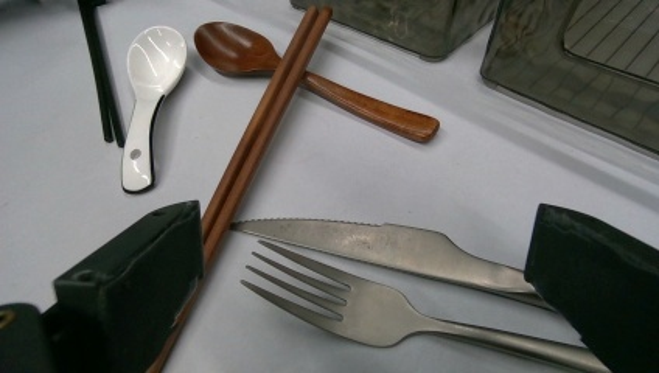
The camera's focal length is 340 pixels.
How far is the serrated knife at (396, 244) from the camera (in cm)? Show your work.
Actual size: about 1.9 cm
Edges: (391, 268), (401, 225)
Apparent size = sqrt((401 - 391)^2 + (268 - 225)^2) = 44 px
Distance from the camera = focal length * actual size / apparent size = 340 * 1.9 / 44 = 14.7 cm
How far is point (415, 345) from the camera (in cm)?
11.7
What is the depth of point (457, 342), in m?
0.116
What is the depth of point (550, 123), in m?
0.173
